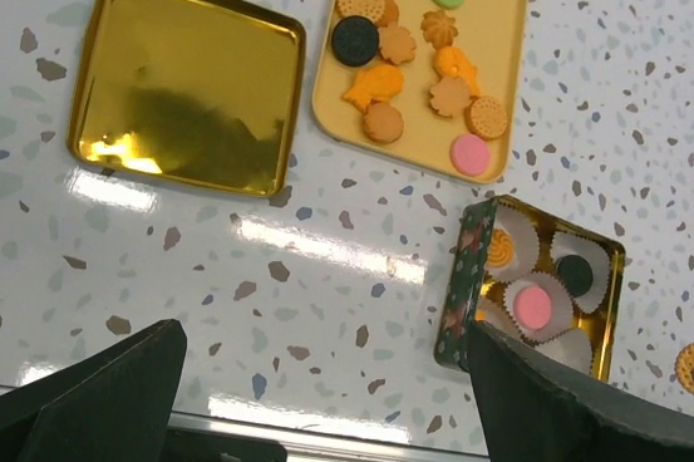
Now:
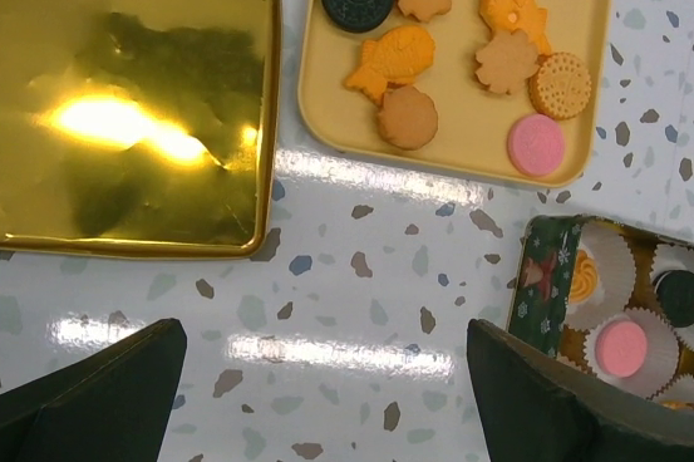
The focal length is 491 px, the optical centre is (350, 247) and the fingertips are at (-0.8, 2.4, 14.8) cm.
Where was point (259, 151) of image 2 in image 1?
[283, 132]
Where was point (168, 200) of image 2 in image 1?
[218, 156]
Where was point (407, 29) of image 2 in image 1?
[385, 67]
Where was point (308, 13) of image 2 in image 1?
[321, 50]
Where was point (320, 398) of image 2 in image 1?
[310, 313]
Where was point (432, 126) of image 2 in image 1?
[399, 129]
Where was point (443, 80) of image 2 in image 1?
[408, 103]
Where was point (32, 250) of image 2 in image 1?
[126, 172]
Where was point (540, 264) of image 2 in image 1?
[471, 231]
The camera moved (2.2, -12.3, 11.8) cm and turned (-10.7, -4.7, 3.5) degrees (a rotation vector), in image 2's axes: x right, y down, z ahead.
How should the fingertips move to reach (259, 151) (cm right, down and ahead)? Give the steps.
In image 1: (283, 132)
Lens distortion: small
Corrected for the turn = (283, 132) rotated by (10.7, 4.7, -3.5) degrees = (311, 35)
Disparity in y = 35 - 151 = -116 px
Pixels from centre = 35 - 247 = -212 px
Depth = (focal length * move down - pixels from centre * move ahead) / disparity = (491 * (-12.3) - (-212) * 11.8) / (-116) = (-6039.3 - (-2501.6)) / (-116) = -3537.7 / (-116) = 30.5 cm
Right of the camera = (x - centre x) * depth / focal length = (259 - 350) * 30.5 / 491 = -5.7 cm
Down from the camera = (y - centre y) * depth / focal length = (151 - 247) * 30.5 / 491 = -6.0 cm
Offset = (right, down, depth) - fingertips = (-5.7, -6.0, 30.5) - (-0.8, 2.4, 14.8) = (-4.9, -8.4, 15.7) cm
Between the fingers? no
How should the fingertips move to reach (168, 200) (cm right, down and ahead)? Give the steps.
In image 1: (218, 156)
Lens distortion: small
Corrected for the turn = (218, 156) rotated by (10.7, 4.7, -3.5) degrees = (246, 67)
Disparity in y = 67 - 200 = -133 px
Pixels from centre = 67 - 247 = -180 px
Depth = (focal length * move down - pixels from centre * move ahead) / disparity = (491 * (-12.3) - (-180) * 11.8) / (-133) = (-6039.3 - (-2124)) / (-133) = -3915.3 / (-133) = 29.4 cm
Right of the camera = (x - centre x) * depth / focal length = (168 - 350) * 29.4 / 491 = -10.9 cm
Down from the camera = (y - centre y) * depth / focal length = (200 - 247) * 29.4 / 491 = -2.8 cm
Offset = (right, down, depth) - fingertips = (-10.9, -2.8, 29.4) - (-0.8, 2.4, 14.8) = (-10.1, -5.2, 14.6) cm
Between the fingers? no
